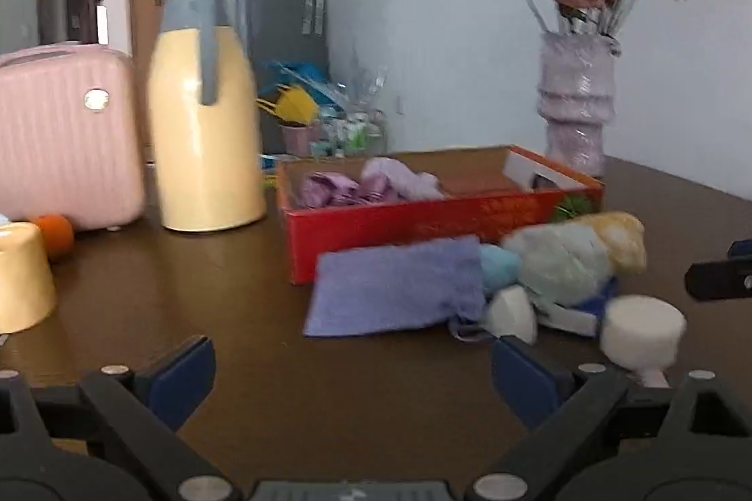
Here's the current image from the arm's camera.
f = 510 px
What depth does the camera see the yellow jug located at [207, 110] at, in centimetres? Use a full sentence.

The distance from the camera to the yellow jug located at [207, 110] is 55.0 centimetres.

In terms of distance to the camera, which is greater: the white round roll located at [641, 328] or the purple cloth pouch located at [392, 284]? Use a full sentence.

Ranking the white round roll located at [641, 328] and the purple cloth pouch located at [392, 284] by depth, the farther comes out as the purple cloth pouch.

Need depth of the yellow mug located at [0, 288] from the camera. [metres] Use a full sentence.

The yellow mug located at [0, 288] appears at a camera distance of 0.348 metres.

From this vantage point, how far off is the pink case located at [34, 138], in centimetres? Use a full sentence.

The z-distance from the camera to the pink case located at [34, 138] is 52.4 centimetres.

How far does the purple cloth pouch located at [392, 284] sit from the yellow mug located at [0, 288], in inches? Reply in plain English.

Straight-line distance, the yellow mug located at [0, 288] to the purple cloth pouch located at [392, 284]: 13.0 inches.

